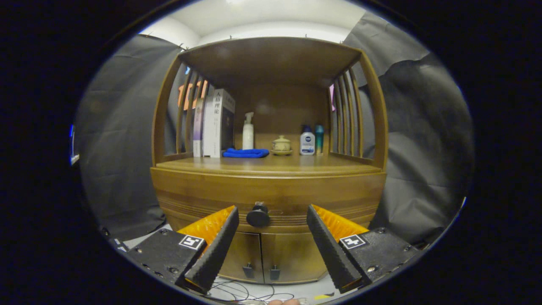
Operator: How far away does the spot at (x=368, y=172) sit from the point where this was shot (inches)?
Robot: 9.2
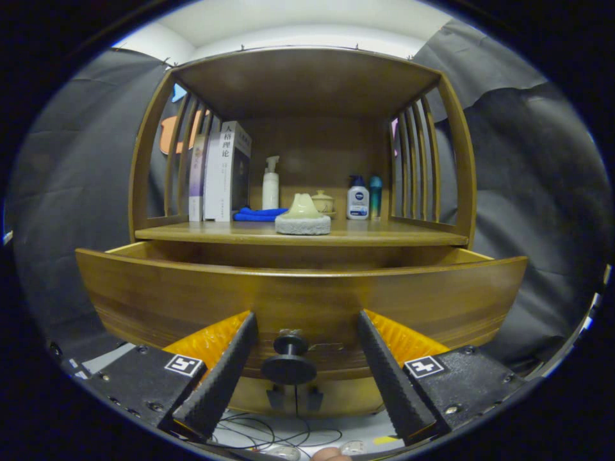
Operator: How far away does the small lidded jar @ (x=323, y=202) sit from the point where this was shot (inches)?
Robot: 20.2
